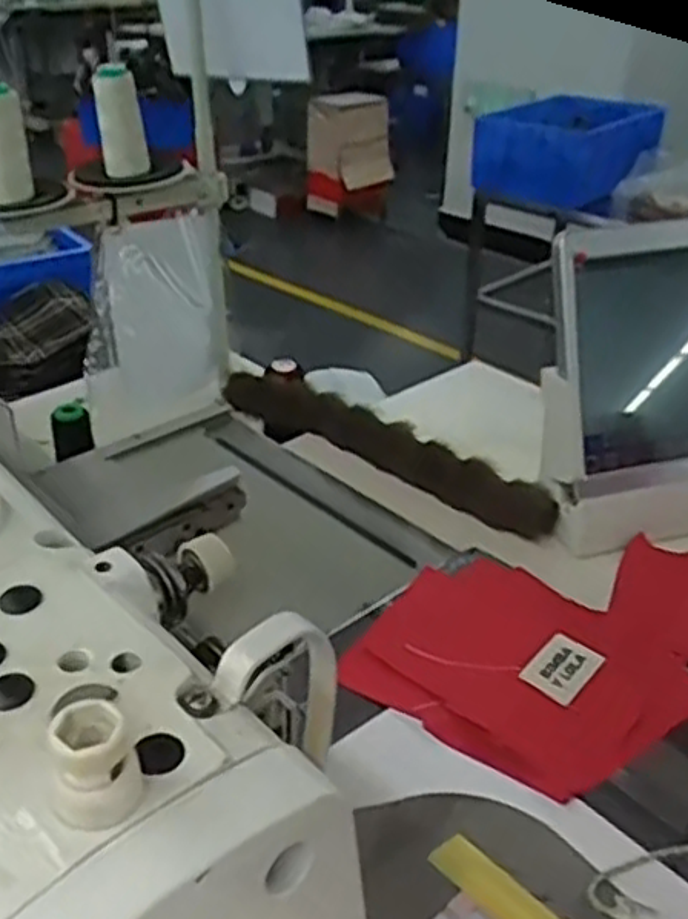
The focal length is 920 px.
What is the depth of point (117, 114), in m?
0.896
